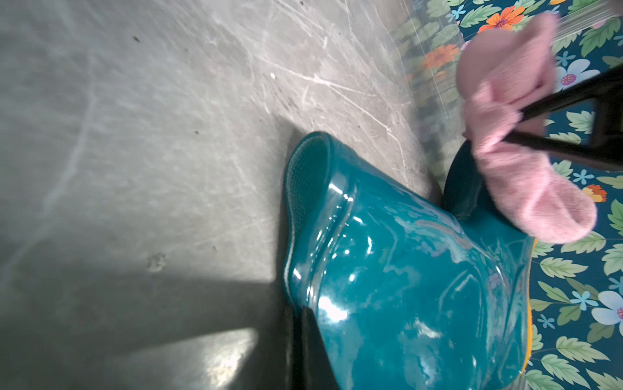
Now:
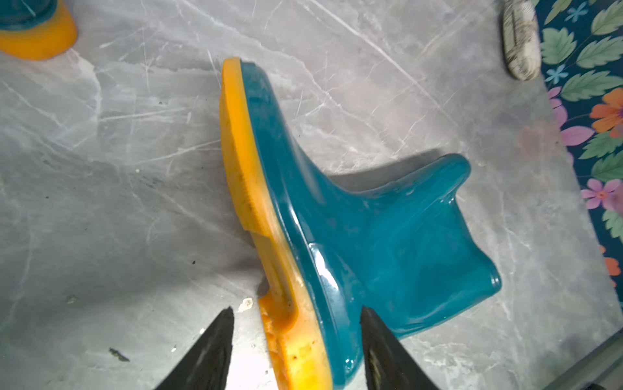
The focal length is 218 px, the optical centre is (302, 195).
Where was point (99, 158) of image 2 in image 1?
[232, 25]
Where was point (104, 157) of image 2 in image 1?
[239, 29]
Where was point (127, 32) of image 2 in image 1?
out of view
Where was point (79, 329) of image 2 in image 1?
[167, 330]
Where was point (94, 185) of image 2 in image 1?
[222, 63]
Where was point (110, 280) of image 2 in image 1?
[229, 238]
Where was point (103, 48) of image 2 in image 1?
out of view
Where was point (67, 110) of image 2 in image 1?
out of view
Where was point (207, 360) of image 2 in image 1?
on the gripper
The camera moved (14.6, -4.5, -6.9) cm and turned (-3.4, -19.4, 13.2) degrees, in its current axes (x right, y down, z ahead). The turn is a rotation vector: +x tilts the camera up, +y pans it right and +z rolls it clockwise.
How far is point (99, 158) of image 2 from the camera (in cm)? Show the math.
In image 1: (232, 25)
Lens distortion: small, but non-square pixels can throw off triangulation
Estimated depth ≈ 17.1 cm
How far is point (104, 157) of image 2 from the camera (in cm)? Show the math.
In image 1: (239, 29)
Lens distortion: small, but non-square pixels can throw off triangulation
Estimated depth ≈ 17.2 cm
